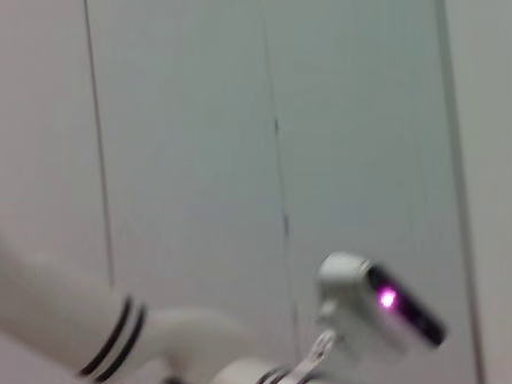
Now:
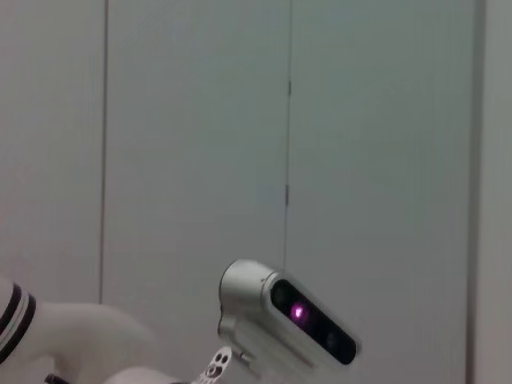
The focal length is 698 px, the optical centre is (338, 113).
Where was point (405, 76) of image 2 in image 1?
[385, 89]
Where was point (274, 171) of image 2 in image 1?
[275, 195]
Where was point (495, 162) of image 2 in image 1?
[479, 155]
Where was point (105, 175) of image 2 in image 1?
[116, 221]
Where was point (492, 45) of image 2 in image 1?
[461, 49]
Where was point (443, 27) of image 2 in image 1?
[413, 39]
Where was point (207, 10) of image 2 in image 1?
[193, 53]
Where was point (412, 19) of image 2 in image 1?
[384, 35]
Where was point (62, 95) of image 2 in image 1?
[65, 151]
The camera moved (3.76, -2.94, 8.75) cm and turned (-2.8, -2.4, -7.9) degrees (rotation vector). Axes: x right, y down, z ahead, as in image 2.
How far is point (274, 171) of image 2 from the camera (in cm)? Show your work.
In image 1: (275, 195)
Lens distortion: small
Without the rotation = (275, 195) rotated by (2.8, 2.4, 7.9) degrees = (296, 153)
Shift in x = 296 − 274 = 22 px
Pixels from centre = 296 − 338 = -42 px
Depth = (focal length × move right − pixels from centre × move ahead) / shift = (698 × 3.76 − (-42) × 8.75) / 22 = (2624.48 − (-367.5)) / 22 = 2991.98 / 22 = 136.0 cm
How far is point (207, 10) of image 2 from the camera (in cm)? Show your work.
In image 1: (193, 53)
Lens distortion: small
Without the rotation = (193, 53) rotated by (2.8, 2.4, 7.9) degrees = (234, 2)
Shift in x = 234 − 207 = 27 px
Pixels from centre = 234 − 338 = -104 px
Depth = (focal length × move right − pixels from centre × move ahead) / shift = (698 × 3.76 − (-104) × 8.75) / 27 = (2624.48 − (-910)) / 27 = 3534.48 / 27 = 130.9 cm
